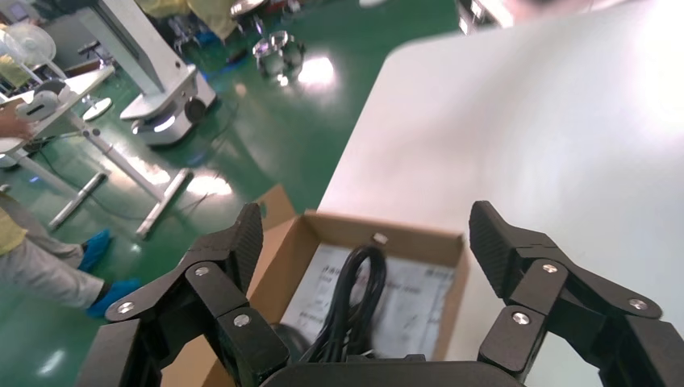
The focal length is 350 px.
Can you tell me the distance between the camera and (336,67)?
230.3 cm

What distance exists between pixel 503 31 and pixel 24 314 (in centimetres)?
225.9

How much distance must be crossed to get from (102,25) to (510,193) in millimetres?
2377

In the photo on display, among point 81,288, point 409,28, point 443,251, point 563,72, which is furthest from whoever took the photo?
point 409,28

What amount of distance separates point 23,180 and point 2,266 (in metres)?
2.076

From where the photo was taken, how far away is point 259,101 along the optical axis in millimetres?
2298

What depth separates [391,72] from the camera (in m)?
0.584

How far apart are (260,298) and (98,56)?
4.790m

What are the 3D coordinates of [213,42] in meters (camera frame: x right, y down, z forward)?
(-1.232, -1.477, 3.310)

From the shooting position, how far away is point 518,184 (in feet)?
1.203

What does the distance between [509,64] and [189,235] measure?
5.119 feet

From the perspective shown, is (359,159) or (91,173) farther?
(91,173)

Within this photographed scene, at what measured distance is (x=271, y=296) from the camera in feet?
1.180

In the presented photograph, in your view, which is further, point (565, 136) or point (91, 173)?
point (91, 173)

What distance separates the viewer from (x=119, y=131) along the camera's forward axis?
264.2 cm

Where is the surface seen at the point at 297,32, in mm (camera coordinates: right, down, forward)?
(-373, -1343, 2840)

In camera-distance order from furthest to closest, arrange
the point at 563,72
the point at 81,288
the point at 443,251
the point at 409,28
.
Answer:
1. the point at 409,28
2. the point at 81,288
3. the point at 563,72
4. the point at 443,251

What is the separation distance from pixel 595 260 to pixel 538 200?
7.6 centimetres

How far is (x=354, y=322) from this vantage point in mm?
314

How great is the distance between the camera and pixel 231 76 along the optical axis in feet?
8.723

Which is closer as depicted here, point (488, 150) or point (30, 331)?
point (488, 150)

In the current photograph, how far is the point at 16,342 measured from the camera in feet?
5.131

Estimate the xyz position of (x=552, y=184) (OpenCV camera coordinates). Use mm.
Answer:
(212, -14, 353)
